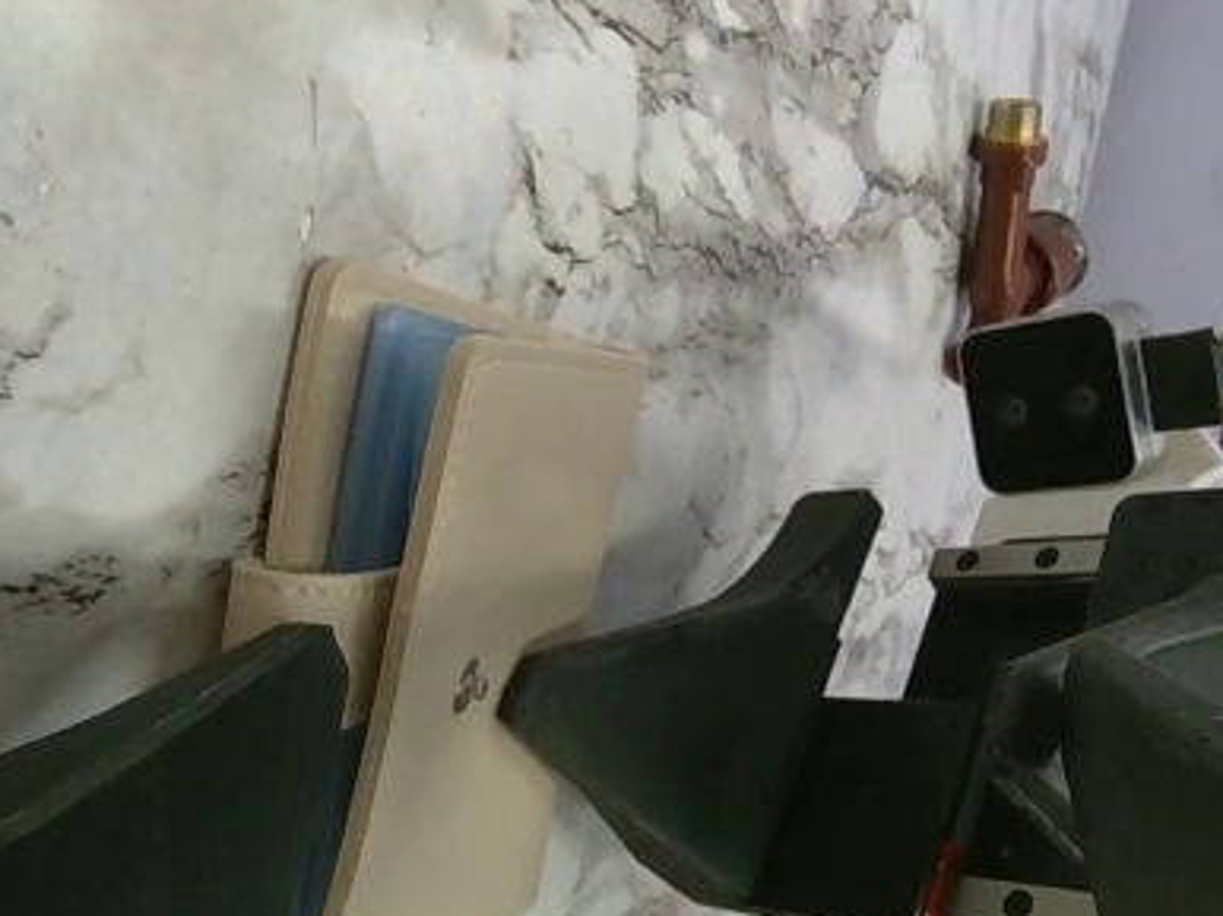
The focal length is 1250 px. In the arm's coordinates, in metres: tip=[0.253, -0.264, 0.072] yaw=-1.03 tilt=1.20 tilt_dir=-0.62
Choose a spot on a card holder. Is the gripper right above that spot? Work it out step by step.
Card holder: at (533, 419)
Where the gripper would land: (396, 599)
Error right in the picture ~ 0.033 m
Error up in the picture ~ 0.013 m
Picture right, in the arm's axes = (cos(yaw), sin(yaw)) = (cos(-1.03), sin(-1.03)) = (0.515, -0.857)
Picture up, in the arm's axes = (-sin(yaw), cos(yaw)) = (0.857, 0.515)
Move = error right * picture right + error up * picture up = 0.033 * (0.515, -0.857) + 0.013 * (0.857, 0.515) = (0.028, -0.022) m
Target = tip + move = (0.253, -0.264) + (0.028, -0.022) = (0.281, -0.286) m
Distance to move = sqrt(0.028**2 + (-0.022)**2) = 0.036 m
Lined up (within 0.02 m)? 0.036 >= 0.02, so no
